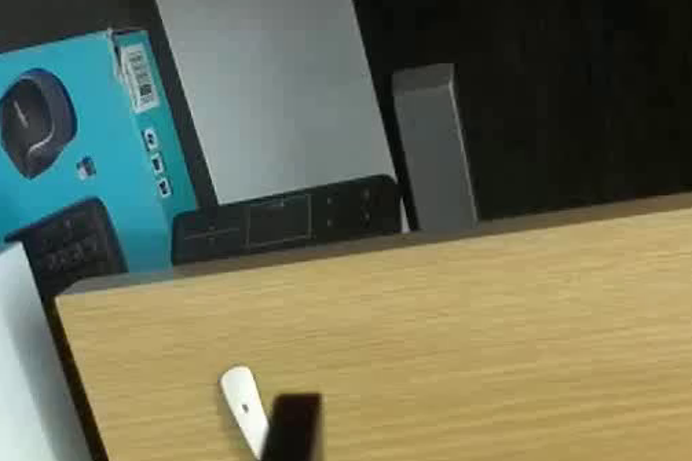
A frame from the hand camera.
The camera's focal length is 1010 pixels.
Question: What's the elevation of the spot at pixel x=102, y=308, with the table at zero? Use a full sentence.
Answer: The spot at pixel x=102, y=308 is 0 mm above the table.

